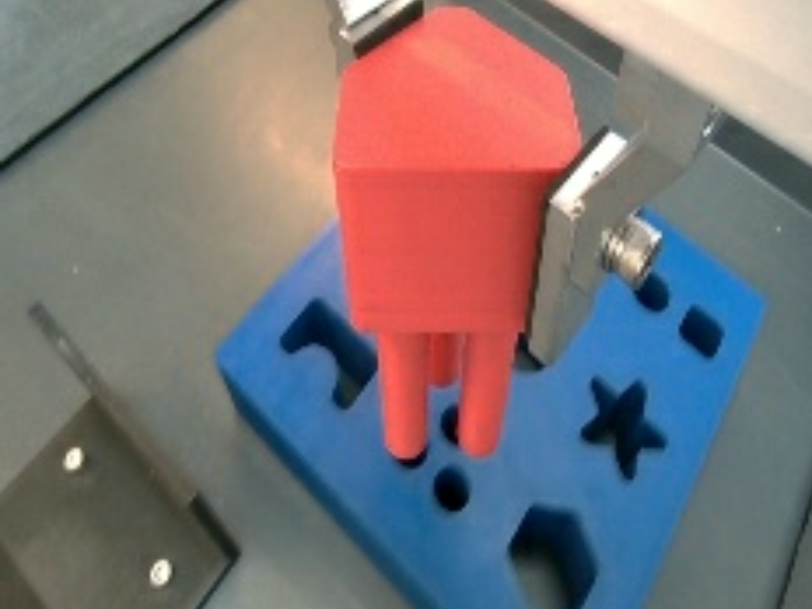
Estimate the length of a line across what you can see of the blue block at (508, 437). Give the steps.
True size ≈ 23.7 cm
Edges: (376, 558), (706, 256)
Apparent size = √((706 − 376)² + (558 − 256)²) = 447 px
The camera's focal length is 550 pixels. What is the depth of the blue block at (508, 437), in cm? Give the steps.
Depth = focal length × true size ÷ apparent size = 550 × 23.7 ÷ 447 = 29.2 cm
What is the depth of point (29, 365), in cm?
33.2
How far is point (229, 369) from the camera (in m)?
0.28
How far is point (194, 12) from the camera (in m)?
0.46
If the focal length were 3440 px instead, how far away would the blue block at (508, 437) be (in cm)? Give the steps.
Depth = focal length × true size ÷ apparent size = 3440 × 23.7 ÷ 447 = 182.4 cm
